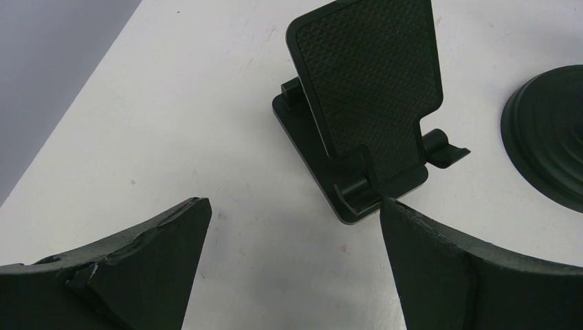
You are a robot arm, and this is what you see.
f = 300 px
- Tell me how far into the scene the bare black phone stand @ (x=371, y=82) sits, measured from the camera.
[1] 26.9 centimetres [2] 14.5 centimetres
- 2
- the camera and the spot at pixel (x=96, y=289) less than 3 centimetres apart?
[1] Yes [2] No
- 2
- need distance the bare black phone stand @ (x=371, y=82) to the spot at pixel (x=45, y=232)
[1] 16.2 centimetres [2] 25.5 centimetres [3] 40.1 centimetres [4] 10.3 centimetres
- 2
